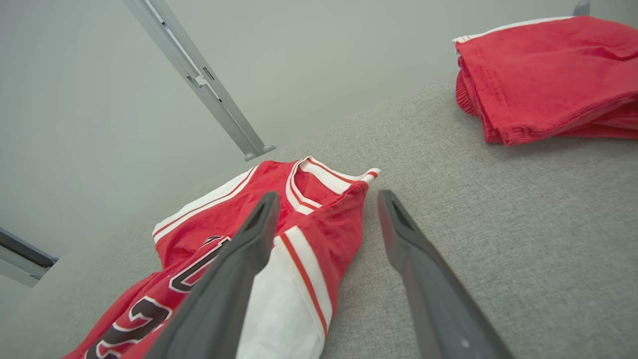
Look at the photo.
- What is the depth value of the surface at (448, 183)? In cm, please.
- 20.8cm
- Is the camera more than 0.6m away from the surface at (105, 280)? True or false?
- False
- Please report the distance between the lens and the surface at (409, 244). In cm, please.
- 7.9cm
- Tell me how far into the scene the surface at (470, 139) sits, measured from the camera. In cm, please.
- 23.4cm
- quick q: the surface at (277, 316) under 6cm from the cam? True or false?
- False
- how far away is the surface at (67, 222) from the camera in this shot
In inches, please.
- 35.0in
